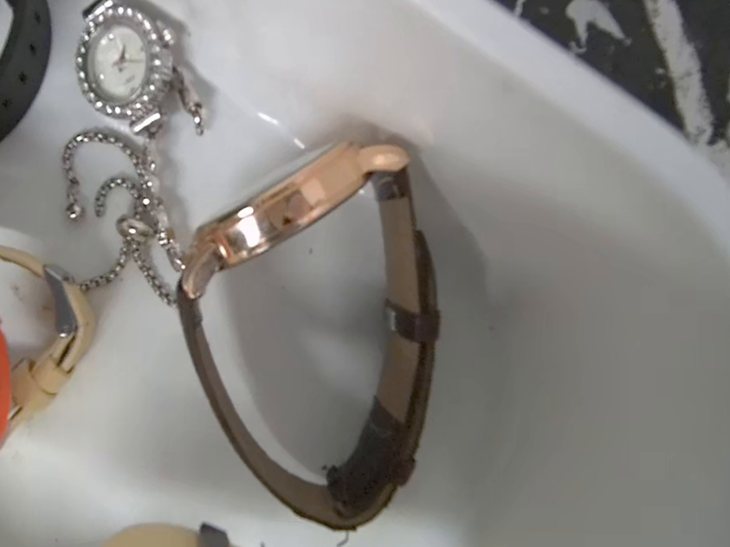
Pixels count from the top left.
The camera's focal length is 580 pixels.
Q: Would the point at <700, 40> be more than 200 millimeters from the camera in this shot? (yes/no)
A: No
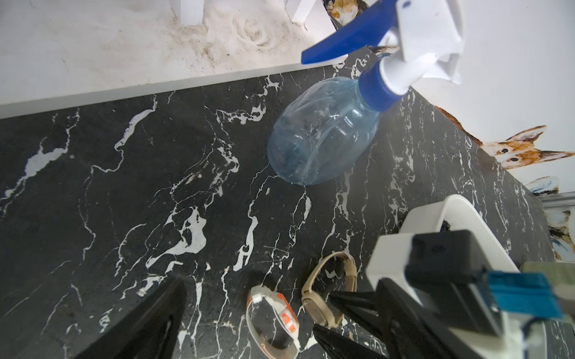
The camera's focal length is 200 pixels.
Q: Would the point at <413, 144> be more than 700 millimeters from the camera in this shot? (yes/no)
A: No
